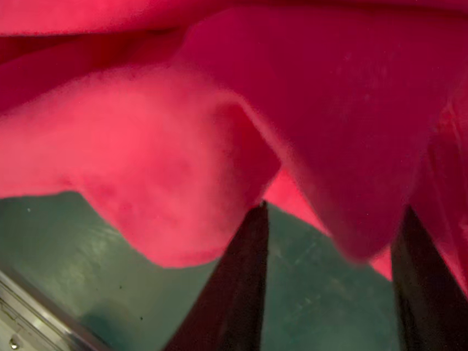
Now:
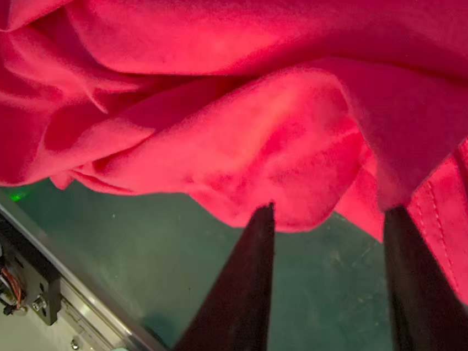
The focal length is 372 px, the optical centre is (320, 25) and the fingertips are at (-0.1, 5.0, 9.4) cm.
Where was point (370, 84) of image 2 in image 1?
[293, 49]
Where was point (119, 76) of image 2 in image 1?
out of view
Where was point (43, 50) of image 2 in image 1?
out of view
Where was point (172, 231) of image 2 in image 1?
[92, 228]
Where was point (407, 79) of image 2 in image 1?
[350, 24]
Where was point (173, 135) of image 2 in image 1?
[22, 121]
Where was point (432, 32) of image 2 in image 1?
out of view
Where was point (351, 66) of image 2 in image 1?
[267, 18]
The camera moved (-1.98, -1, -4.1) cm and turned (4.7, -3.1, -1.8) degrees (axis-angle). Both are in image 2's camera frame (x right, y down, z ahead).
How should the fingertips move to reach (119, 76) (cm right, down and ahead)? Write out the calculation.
Same point in image 1: out of view, so can't triangulate
Estimated depth: about 15.4 cm
Right of the camera = (x - centre x) * depth / focal length = (119 - 320) * 15.4 / 372 = -8.3 cm
Down from the camera = (y - centre y) * depth / focal length = (76 - 25) * 15.4 / 372 = 2.1 cm
Offset = (right, down, depth) - fingertips = (-8.3, 2.1, 15.4) - (-0.1, 5.0, 9.4) = (-8.2, -2.9, 6.0) cm
Between the fingers? no
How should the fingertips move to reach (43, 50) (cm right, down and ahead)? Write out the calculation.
Same point in image 1: out of view, so can't triangulate
Estimated depth: about 15.9 cm
Right of the camera = (x - centre x) * depth / focal length = (43 - 320) * 15.9 / 372 = -11.8 cm
Down from the camera = (y - centre y) * depth / focal length = (50 - 25) * 15.9 / 372 = 1.1 cm
Offset = (right, down, depth) - fingertips = (-11.8, 1.1, 15.9) - (-0.1, 5.0, 9.4) = (-11.7, -3.9, 6.5) cm
Between the fingers? no
